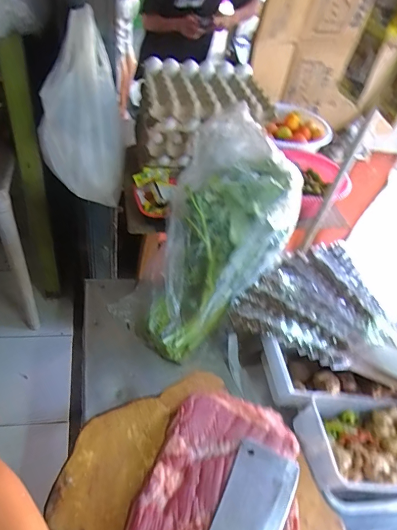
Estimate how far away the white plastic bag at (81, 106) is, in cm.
97.2
